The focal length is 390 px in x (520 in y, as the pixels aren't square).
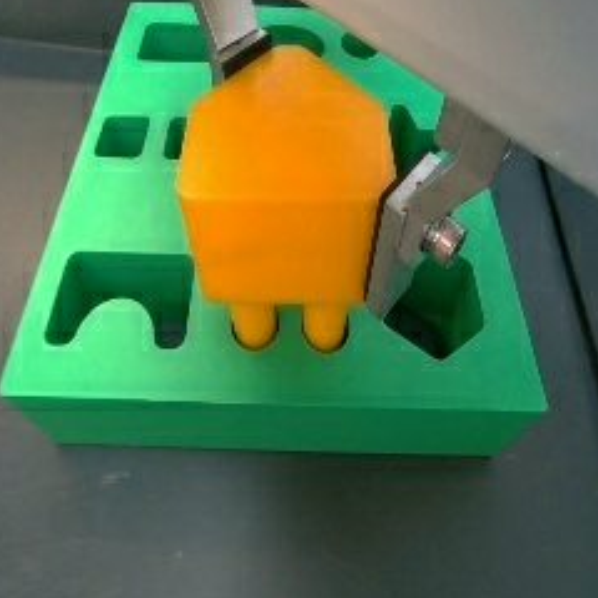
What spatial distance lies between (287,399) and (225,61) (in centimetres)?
9.9

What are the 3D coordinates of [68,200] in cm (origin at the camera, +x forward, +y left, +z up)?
(19.9, 12.0, 3.9)

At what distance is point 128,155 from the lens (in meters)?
0.243

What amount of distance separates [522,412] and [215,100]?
15.3cm

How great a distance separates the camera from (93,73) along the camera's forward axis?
1.061 ft

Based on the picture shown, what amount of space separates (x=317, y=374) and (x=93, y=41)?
322 millimetres

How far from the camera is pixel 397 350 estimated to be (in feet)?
0.564

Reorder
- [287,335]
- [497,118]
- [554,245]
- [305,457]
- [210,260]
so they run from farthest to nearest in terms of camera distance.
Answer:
1. [554,245]
2. [305,457]
3. [287,335]
4. [210,260]
5. [497,118]

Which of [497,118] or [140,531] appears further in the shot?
[140,531]

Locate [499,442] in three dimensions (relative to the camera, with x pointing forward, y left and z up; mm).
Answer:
(189, -97, -52)

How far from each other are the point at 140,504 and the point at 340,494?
9.7cm

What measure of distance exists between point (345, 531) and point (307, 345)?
7.3 centimetres

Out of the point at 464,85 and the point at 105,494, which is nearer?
the point at 464,85

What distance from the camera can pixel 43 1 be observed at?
1.056 ft

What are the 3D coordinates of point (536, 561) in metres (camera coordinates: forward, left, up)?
(0.185, -0.113, -0.093)

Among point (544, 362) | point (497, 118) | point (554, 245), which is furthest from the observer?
point (554, 245)

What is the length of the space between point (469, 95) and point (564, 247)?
25.0cm

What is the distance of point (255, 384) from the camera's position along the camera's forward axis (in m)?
0.162

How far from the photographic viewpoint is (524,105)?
0.062 metres

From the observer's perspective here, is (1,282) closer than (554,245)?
Yes

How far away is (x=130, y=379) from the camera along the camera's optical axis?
6.34 inches

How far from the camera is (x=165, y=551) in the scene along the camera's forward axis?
0.180 m

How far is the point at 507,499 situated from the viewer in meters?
0.196
